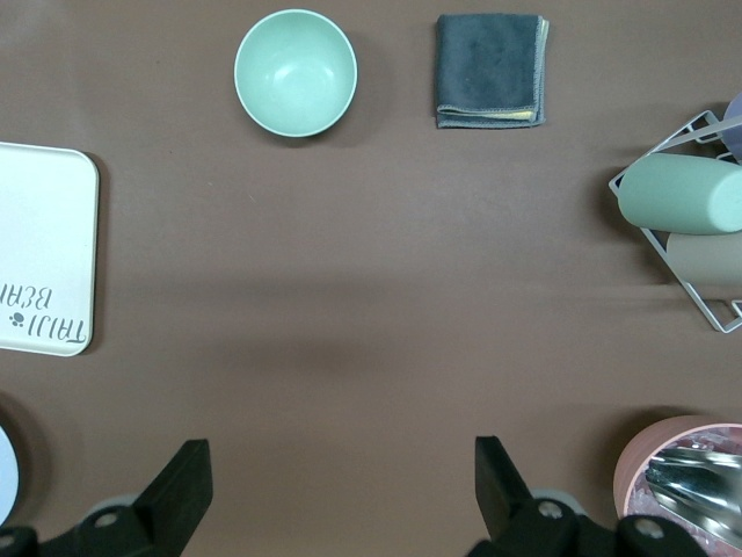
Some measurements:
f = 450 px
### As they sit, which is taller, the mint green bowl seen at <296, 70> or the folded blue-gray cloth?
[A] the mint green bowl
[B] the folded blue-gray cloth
A

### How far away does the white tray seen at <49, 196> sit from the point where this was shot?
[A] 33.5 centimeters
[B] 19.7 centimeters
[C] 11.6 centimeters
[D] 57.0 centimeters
D

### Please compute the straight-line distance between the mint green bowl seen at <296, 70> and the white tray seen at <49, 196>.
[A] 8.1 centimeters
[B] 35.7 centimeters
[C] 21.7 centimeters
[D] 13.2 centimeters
B

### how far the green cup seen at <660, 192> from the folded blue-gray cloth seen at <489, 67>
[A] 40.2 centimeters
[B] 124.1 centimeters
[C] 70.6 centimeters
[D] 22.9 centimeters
D

